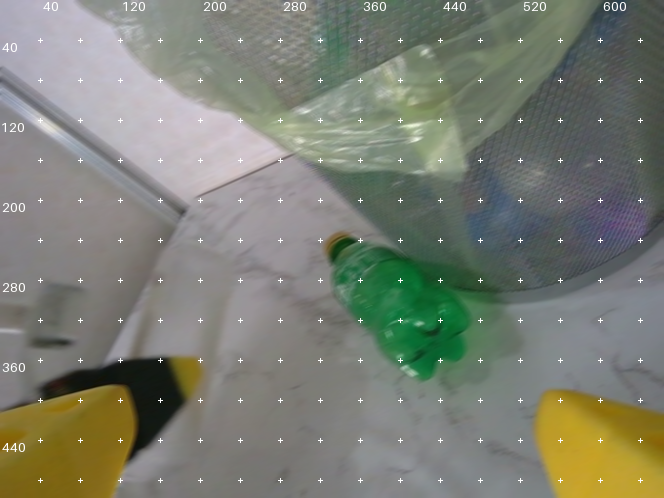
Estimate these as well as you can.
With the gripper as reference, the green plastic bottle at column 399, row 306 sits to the right.
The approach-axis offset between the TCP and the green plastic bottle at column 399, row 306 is 6.2 inches.
